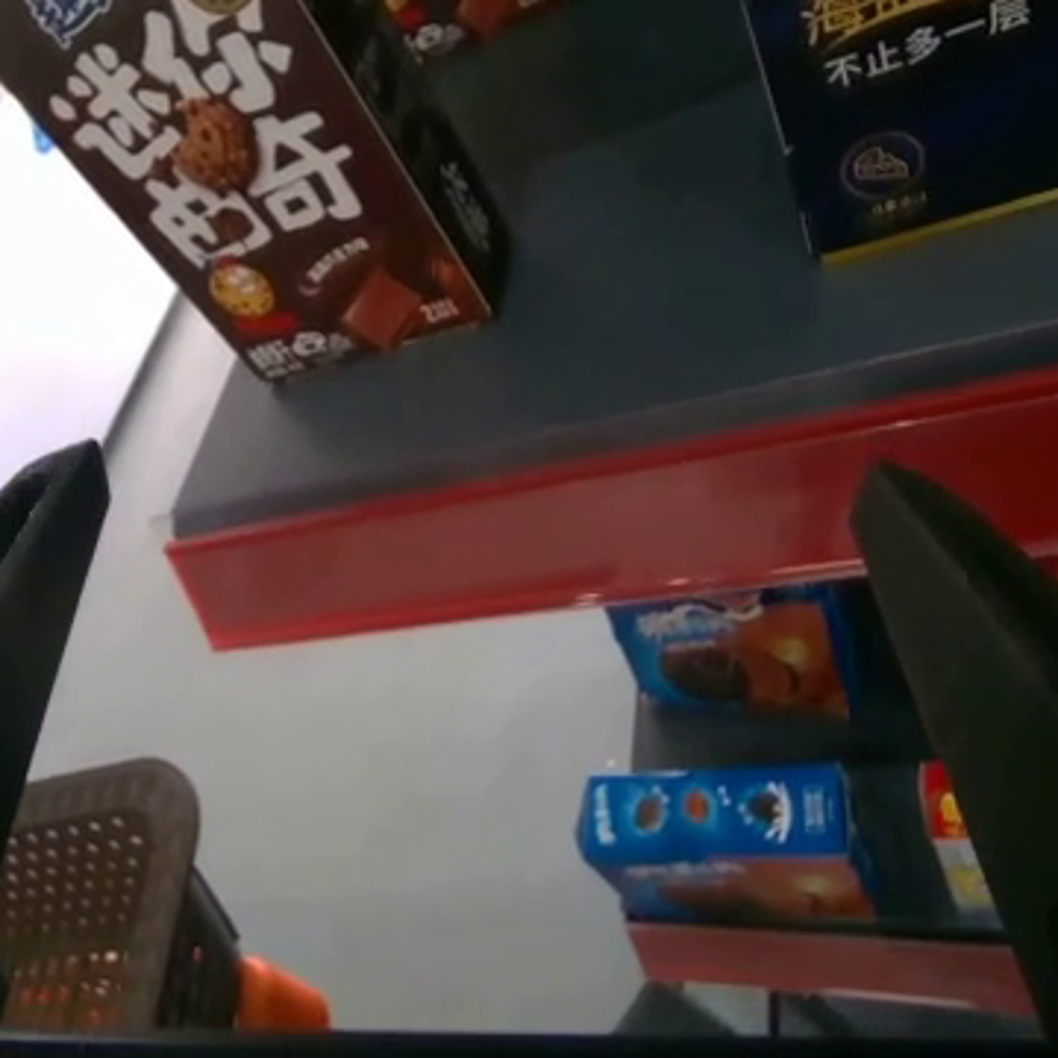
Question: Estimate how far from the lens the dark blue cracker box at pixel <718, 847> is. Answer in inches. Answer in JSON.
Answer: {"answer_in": 18.7}

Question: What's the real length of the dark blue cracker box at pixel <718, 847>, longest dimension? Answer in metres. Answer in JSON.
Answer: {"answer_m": 0.135}

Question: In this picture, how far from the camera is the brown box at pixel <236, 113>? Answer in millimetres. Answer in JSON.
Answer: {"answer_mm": 243}

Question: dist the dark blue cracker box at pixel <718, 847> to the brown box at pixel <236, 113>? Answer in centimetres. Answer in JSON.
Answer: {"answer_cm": 40.1}

